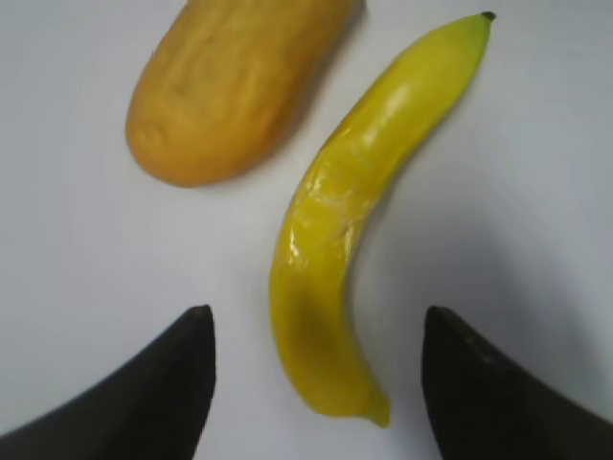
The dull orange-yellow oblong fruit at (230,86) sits 9.2 centimeters from the gripper's fingertips.
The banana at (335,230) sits 6.6 centimeters from the gripper's fingertips.
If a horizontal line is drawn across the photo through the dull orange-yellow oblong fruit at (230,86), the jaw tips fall below it.
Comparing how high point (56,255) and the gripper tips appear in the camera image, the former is higher.
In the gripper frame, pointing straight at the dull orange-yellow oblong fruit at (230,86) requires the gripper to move up.
